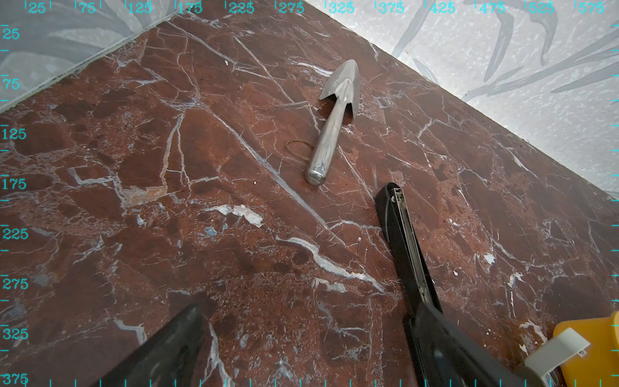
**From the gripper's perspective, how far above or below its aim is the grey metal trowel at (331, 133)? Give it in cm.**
up: 2.8

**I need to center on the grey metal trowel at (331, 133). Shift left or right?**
right

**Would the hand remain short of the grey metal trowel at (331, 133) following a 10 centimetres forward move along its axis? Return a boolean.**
True

